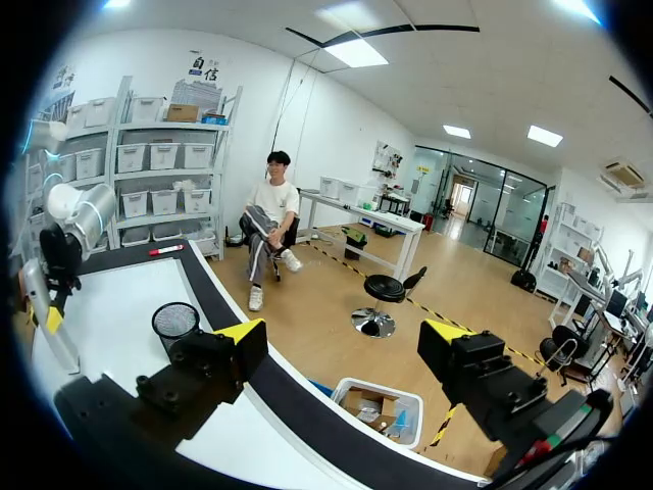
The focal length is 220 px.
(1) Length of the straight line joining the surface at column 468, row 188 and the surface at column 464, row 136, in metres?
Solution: About 1.601 metres
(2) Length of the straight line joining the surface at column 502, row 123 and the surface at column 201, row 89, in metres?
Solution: About 4.586 metres
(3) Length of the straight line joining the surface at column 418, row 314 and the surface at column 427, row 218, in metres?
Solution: About 4.122 metres
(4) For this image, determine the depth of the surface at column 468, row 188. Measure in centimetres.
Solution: About 512.3 centimetres
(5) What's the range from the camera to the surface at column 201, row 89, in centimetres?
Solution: About 145.2 centimetres
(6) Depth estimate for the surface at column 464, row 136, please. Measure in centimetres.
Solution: About 406.3 centimetres
